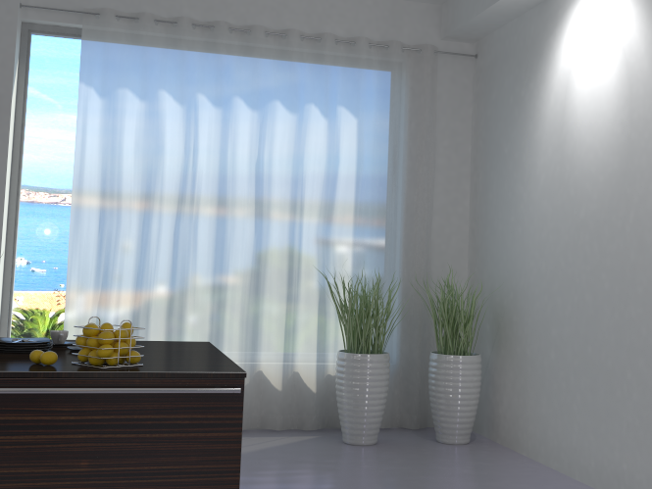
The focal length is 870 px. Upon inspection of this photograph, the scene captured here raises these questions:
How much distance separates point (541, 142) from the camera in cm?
601

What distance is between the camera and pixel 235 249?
22.0 ft

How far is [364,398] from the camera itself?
622cm

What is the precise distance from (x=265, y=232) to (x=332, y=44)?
159 cm

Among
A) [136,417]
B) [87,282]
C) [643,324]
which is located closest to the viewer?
[136,417]

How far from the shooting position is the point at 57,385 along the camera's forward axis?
3.10 metres

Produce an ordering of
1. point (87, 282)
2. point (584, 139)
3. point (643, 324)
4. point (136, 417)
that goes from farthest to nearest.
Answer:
point (87, 282) > point (584, 139) > point (643, 324) > point (136, 417)

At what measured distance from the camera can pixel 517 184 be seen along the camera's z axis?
6365 millimetres

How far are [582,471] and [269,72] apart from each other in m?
3.70

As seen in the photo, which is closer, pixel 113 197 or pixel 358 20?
pixel 113 197

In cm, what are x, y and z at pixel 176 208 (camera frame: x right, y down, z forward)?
(-111, -27, 654)

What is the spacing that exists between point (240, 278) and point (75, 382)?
11.7 ft

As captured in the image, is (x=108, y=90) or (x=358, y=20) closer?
(x=108, y=90)

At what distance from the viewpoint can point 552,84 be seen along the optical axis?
5.89 m

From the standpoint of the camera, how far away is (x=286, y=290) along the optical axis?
674cm

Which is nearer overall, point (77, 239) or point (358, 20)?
point (77, 239)

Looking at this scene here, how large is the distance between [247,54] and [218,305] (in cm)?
195

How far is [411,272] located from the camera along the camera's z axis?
7.01m

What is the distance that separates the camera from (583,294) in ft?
17.7

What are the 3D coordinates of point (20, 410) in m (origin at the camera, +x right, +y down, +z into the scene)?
(-1.05, 0.57, 3.07)

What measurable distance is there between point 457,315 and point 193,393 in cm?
363

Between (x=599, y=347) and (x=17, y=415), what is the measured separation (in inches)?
136

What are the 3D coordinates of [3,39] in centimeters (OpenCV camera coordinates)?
(-230, -147, 624)
